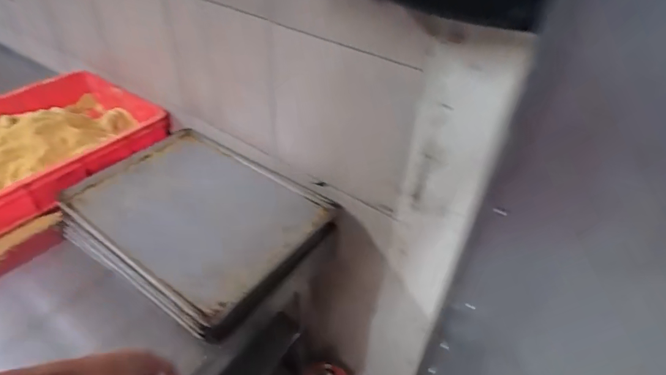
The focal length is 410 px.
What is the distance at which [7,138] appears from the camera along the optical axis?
1.021 meters

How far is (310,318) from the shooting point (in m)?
1.138

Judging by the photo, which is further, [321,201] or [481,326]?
[321,201]

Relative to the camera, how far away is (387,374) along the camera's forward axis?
115.2cm

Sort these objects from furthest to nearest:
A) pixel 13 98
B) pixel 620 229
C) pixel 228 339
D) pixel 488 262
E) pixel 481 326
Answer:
pixel 13 98 > pixel 228 339 > pixel 481 326 > pixel 488 262 > pixel 620 229

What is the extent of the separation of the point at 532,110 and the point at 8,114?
127.7 cm

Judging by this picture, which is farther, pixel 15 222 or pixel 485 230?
pixel 15 222

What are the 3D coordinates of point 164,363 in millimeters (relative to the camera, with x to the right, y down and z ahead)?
(-217, 226, 534)

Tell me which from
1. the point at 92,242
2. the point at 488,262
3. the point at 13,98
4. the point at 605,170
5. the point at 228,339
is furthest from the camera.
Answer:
the point at 13,98

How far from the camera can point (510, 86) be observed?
0.444m

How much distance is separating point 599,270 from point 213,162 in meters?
0.772

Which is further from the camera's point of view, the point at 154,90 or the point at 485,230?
the point at 154,90

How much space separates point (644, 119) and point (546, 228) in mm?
162

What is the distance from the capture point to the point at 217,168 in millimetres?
950

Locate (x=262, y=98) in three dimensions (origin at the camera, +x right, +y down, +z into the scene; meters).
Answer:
(-0.188, -0.238, 1.108)

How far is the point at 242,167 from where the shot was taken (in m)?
0.951

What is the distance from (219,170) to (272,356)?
1.467ft

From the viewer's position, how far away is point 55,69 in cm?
142.2

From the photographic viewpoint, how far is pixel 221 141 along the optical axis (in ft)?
3.394

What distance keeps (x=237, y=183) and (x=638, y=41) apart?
2.458ft

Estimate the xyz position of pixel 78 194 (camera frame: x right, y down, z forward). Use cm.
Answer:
(-51.5, 1.4, 83.9)

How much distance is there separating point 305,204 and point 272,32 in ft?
1.120

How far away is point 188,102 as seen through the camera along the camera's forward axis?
1.299m
